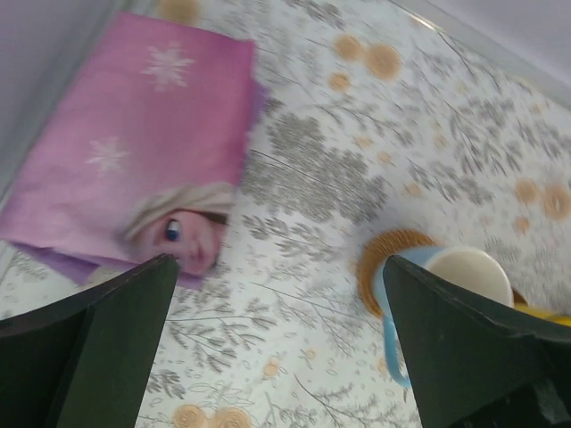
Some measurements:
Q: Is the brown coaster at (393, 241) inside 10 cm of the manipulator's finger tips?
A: No.
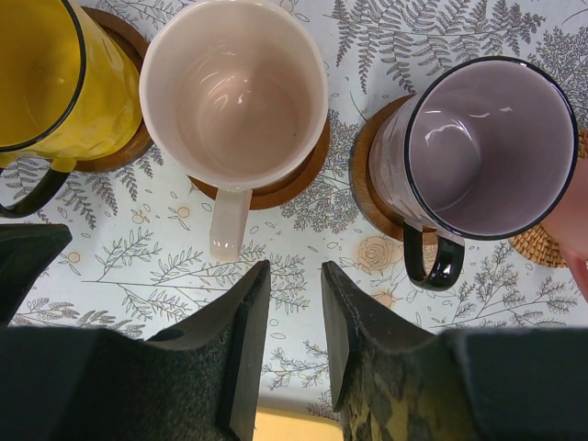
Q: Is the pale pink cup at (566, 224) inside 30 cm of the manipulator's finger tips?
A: Yes.
